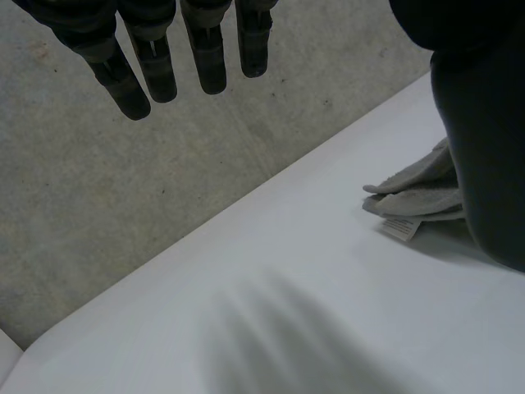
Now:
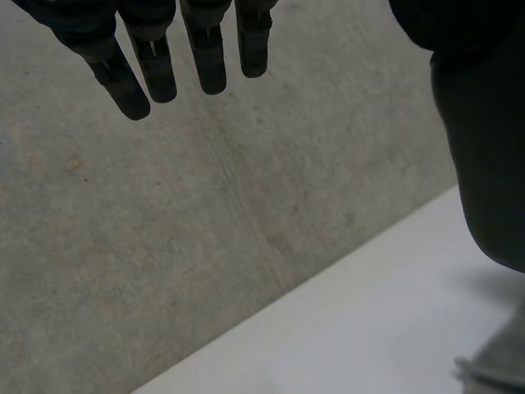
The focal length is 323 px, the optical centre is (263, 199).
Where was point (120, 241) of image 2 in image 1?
[102, 133]
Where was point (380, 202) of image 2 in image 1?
[357, 88]
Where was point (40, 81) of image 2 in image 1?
out of view
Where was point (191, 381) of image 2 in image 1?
[187, 251]
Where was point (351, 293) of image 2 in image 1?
[328, 165]
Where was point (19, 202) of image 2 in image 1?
out of view
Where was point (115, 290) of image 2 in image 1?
[105, 180]
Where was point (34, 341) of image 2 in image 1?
[36, 229]
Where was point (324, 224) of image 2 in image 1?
[302, 111]
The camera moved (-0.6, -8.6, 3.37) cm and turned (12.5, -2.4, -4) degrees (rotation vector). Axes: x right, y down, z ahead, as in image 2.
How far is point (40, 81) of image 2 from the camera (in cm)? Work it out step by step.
In image 1: out of view, so can't triangulate
Depth ≈ 55.6 cm
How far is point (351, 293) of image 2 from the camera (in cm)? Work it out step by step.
In image 1: (328, 165)
Lens distortion: small
Corrected for the turn = (328, 165) rotated by (-12.5, 2.4, 4) degrees = (342, 241)
Shift in y = 241 - 293 = -52 px
Pixels from centre = 241 - 199 = 42 px
Depth = (focal length * move down - pixels from centre * move ahead) / shift = (323 * (-8.6) - 42 * 3.37) / (-52) = (-2777.8 - 141.54) / (-52) = -2919.34 / (-52) = 56.1 cm
